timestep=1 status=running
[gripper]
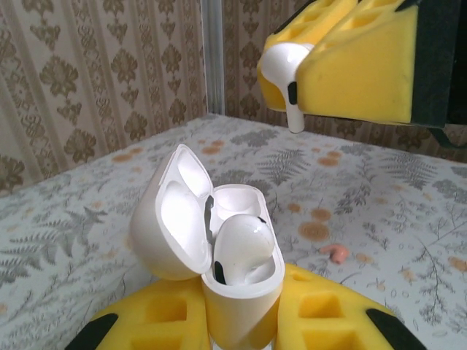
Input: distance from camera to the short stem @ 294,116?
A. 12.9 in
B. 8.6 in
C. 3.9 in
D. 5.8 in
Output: C.
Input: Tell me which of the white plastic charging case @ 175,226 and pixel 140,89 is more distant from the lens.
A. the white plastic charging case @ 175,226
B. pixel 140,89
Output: B.
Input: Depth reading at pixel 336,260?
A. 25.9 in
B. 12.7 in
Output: B.
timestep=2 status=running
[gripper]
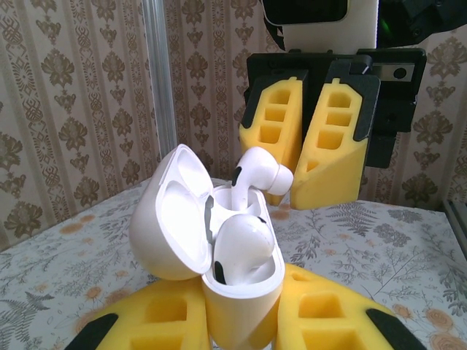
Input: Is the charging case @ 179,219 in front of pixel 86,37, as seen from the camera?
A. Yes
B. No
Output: A.
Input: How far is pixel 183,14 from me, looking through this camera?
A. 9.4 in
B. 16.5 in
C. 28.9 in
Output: C.
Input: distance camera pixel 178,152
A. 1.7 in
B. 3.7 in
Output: B.
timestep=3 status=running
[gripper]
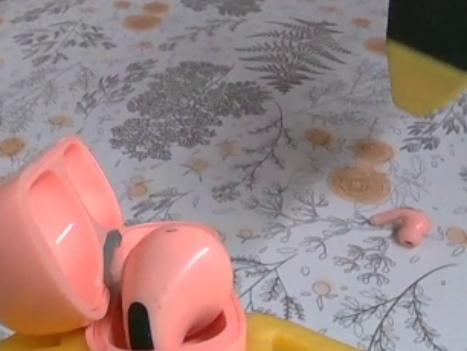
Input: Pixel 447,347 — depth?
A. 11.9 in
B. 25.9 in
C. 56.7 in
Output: A.
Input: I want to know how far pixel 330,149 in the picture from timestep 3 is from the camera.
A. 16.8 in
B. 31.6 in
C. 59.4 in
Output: A.
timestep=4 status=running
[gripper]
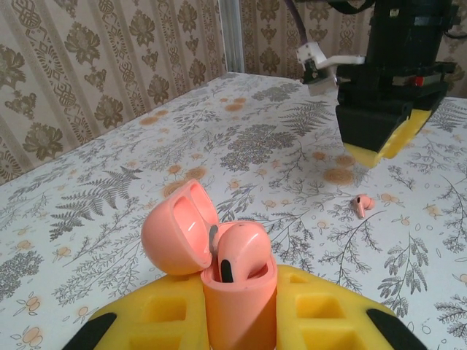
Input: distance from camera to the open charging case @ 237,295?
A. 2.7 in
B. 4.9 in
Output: A.
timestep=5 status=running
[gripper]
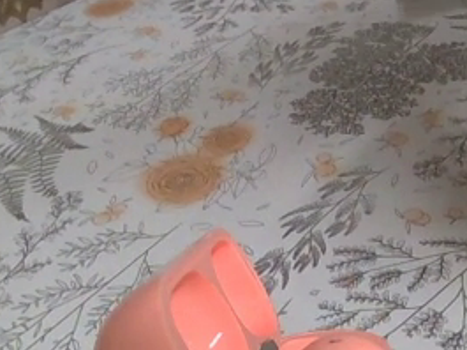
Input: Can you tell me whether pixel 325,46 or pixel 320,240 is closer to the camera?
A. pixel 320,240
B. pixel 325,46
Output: A.
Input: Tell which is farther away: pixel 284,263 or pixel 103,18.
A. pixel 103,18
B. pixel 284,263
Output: A.
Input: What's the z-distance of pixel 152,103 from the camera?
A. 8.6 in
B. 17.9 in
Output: B.
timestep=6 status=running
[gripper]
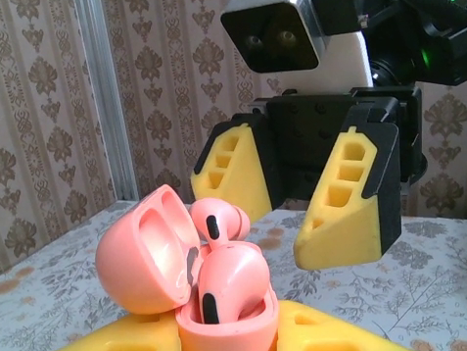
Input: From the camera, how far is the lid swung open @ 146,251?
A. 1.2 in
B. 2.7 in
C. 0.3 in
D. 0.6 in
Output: B.
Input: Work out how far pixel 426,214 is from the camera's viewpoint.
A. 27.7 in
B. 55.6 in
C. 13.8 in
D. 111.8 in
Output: A.
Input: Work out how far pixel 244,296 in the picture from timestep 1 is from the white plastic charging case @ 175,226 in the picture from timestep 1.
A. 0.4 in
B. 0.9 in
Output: B.
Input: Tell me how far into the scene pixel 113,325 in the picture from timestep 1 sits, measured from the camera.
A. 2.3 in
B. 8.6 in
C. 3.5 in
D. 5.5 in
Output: A.
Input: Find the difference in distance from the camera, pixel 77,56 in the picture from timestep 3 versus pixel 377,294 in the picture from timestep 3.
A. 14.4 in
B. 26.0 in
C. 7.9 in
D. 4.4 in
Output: C.
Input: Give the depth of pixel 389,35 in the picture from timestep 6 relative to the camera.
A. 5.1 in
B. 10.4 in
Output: B.
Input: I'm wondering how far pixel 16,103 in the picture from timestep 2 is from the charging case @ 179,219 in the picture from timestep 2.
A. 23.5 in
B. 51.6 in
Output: A.
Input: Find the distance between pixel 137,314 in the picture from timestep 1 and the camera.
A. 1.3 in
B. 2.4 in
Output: B.
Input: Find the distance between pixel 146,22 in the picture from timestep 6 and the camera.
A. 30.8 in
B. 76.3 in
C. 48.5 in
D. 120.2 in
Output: A.
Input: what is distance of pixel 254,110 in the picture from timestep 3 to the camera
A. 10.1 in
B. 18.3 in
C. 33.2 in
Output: B.
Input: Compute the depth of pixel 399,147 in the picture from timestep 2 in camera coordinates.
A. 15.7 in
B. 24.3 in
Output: B.
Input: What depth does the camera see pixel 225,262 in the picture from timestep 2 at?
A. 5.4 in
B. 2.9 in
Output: B.
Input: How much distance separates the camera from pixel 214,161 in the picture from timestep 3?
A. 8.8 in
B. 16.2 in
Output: B.
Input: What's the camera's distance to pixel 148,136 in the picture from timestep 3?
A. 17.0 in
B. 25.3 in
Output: A.
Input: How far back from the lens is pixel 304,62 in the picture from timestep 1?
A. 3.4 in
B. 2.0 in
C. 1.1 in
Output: A.
